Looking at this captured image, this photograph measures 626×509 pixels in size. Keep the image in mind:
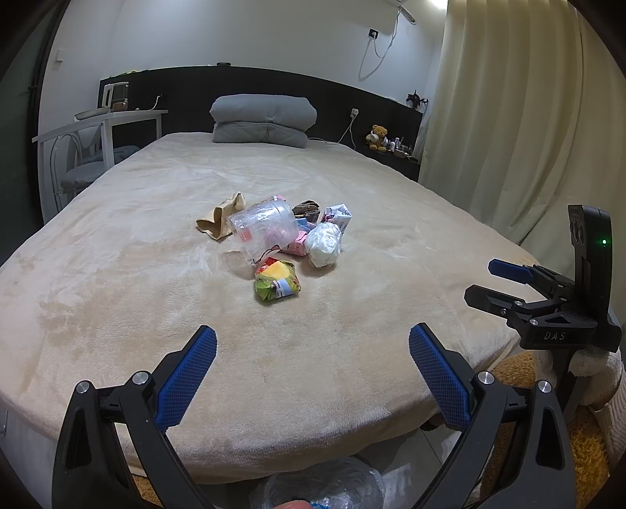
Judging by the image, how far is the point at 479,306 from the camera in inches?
6.28

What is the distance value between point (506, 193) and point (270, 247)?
1.47 m

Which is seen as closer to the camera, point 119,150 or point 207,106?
point 119,150

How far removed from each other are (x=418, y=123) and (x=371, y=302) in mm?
2525

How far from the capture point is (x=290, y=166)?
83.8 cm

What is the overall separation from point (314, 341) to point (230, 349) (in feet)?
0.29

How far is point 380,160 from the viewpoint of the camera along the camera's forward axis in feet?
6.52

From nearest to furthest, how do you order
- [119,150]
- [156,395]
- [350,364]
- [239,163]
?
[156,395] → [350,364] → [239,163] → [119,150]

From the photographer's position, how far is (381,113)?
75.25 inches

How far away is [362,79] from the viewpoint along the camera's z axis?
1.72 meters

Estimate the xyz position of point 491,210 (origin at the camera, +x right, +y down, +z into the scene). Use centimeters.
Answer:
(114.5, -32.8, 122.7)

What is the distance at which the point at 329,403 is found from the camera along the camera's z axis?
20.1 centimetres

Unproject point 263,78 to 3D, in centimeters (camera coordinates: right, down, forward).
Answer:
(-40.3, -143.7, 147.7)

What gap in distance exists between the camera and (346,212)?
355mm

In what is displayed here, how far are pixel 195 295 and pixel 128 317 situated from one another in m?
0.08

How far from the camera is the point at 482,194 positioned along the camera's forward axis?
1345 mm

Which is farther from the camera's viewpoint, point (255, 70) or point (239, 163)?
point (255, 70)

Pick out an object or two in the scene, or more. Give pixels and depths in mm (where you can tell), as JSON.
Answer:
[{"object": "crumpled white bag", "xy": [323, 244], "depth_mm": 303}, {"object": "grey folded duvet", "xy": [263, 117], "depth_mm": 1291}, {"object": "white printed wrapper", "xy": [339, 214], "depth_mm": 350}, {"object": "beige blanket", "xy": [117, 274], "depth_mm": 218}, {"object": "white table", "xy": [98, 121]}, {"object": "clear plastic bag", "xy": [321, 486]}]
